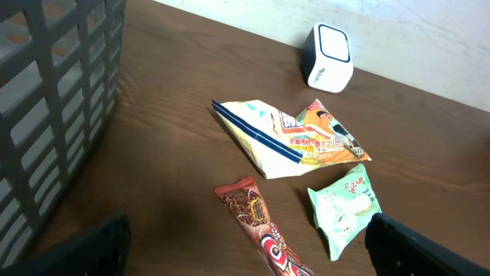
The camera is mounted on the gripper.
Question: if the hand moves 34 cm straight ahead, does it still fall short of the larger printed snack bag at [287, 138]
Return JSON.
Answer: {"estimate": false}

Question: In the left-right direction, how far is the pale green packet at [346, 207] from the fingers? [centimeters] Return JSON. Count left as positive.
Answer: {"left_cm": -12.0}

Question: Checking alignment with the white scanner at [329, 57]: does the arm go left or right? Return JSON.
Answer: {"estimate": "right"}

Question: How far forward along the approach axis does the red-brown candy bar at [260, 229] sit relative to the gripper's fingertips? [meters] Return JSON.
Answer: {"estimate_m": 0.115}

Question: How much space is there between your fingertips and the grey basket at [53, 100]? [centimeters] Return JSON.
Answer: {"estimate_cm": 12.1}

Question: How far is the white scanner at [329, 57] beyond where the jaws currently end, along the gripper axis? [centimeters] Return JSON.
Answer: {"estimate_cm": 42.1}

